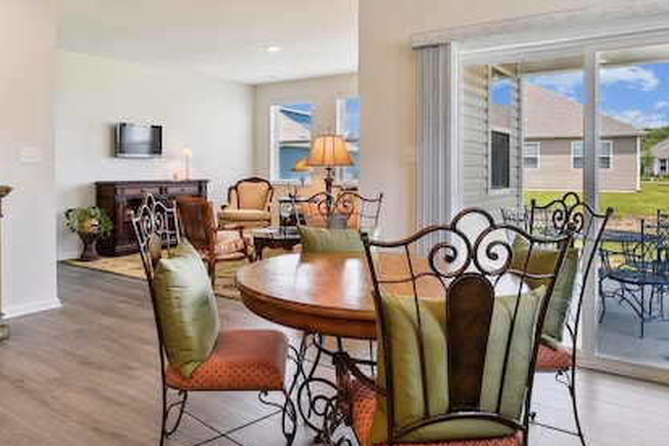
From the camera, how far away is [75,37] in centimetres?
571

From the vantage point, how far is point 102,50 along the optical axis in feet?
21.1

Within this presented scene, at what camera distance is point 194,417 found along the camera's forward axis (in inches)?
95.6

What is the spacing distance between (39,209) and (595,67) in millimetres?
4114

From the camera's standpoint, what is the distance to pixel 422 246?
372 cm

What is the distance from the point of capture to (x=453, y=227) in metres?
1.45

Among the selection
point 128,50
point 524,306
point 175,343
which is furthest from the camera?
point 128,50

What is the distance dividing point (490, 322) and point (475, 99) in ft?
9.00

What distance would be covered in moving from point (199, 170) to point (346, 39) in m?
3.50

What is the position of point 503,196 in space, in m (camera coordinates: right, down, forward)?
(1.18, -0.20, 3.92)

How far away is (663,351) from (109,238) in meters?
5.89

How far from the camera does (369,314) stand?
1615 mm

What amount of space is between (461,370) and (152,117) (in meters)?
7.17

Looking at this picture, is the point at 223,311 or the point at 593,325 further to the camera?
the point at 223,311

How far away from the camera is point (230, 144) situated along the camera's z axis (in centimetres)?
897

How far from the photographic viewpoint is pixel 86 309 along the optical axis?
4273 mm

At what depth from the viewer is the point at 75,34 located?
5569mm

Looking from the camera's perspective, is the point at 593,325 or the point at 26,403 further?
the point at 593,325

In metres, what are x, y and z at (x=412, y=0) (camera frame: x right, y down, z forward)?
(0.54, -1.56, 3.66)

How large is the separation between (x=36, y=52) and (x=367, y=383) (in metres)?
3.92

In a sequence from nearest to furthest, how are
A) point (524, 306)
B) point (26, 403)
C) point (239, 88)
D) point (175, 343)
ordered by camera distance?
1. point (524, 306)
2. point (175, 343)
3. point (26, 403)
4. point (239, 88)

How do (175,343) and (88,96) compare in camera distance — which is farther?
(88,96)

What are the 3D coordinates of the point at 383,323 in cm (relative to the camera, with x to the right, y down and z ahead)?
(12, 25, 140)
